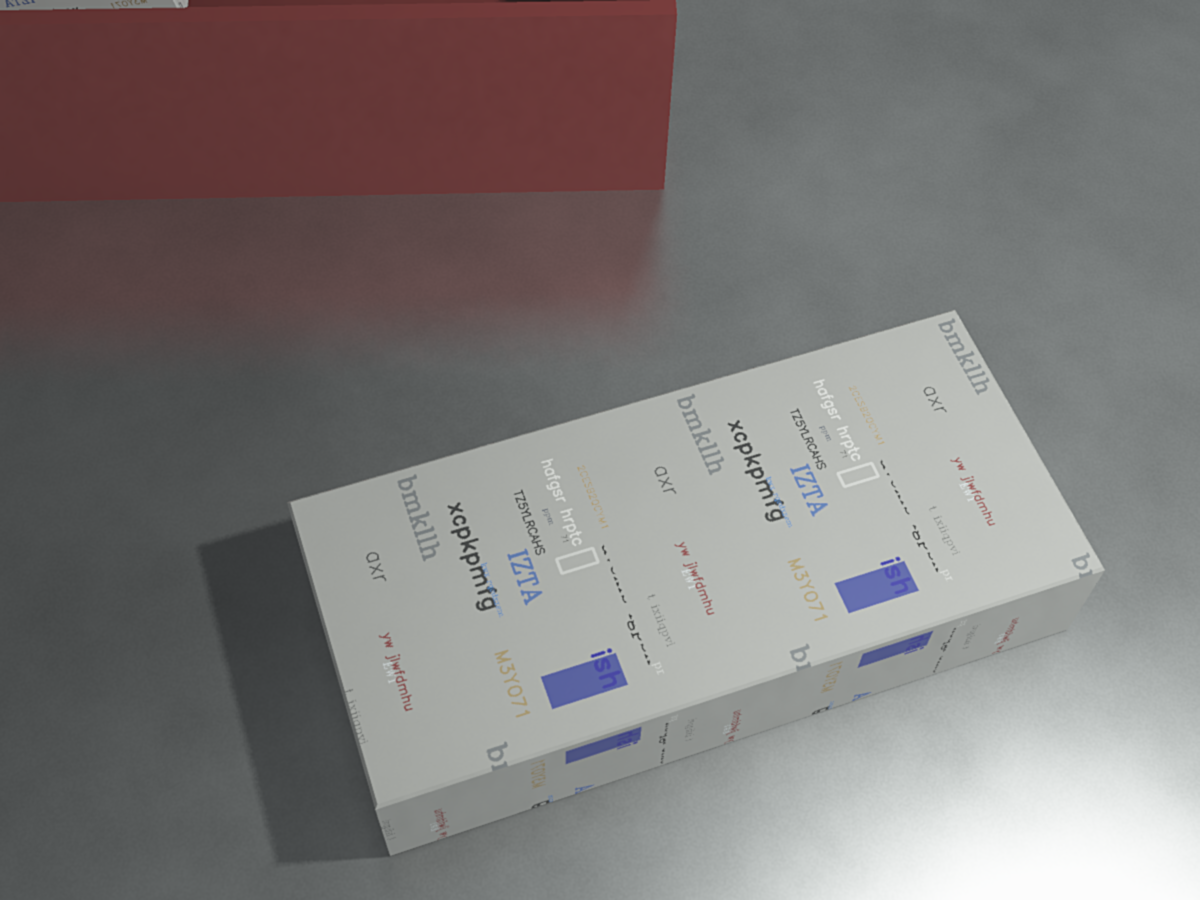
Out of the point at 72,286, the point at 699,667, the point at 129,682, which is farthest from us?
the point at 72,286

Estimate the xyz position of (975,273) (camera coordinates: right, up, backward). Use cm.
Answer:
(11.7, 5.5, -49.8)

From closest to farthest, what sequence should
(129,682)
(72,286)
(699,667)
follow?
1. (699,667)
2. (129,682)
3. (72,286)

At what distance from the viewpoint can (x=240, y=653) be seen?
16.83 inches

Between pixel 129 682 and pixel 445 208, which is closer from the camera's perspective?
pixel 129 682

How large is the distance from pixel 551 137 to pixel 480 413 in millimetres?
91

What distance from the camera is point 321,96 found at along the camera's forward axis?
472mm

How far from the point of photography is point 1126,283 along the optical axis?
1.631 ft

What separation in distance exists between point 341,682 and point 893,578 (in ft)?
0.457

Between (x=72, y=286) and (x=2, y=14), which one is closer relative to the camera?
(x=2, y=14)

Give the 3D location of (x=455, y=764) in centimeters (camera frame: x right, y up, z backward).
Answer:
(-3.4, -7.4, -37.4)

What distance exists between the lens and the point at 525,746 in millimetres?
376

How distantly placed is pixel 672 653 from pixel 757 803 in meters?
0.050

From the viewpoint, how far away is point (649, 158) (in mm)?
501

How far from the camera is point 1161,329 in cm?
48.8

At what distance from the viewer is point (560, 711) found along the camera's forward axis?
381 mm

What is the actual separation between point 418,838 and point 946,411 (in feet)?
0.582

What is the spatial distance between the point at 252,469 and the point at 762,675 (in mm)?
164

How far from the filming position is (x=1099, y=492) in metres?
0.458

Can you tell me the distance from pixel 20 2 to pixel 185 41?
10.1 cm

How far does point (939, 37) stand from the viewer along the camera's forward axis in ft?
1.810

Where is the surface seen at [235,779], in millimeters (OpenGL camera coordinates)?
(-94, -85, -409)
